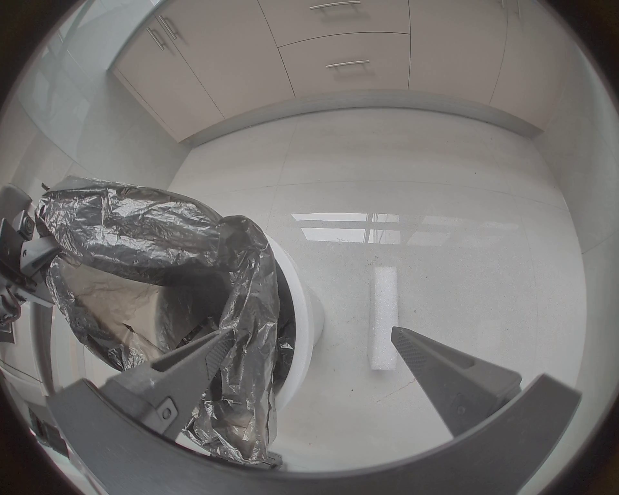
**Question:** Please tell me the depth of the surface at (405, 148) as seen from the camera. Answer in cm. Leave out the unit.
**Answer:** 45.9

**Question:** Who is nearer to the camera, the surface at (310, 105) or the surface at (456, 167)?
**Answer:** surface at (456, 167)

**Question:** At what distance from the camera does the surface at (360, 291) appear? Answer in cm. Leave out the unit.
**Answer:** 35.3

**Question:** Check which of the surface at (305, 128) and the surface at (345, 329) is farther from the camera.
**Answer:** surface at (305, 128)

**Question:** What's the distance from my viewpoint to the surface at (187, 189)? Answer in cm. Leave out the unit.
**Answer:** 68.9

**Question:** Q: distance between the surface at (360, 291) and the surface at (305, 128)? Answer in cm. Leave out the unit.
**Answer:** 66.6

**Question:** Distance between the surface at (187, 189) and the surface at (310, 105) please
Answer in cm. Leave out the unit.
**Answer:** 70.8

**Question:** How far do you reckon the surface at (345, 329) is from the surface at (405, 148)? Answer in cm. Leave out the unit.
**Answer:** 57.5

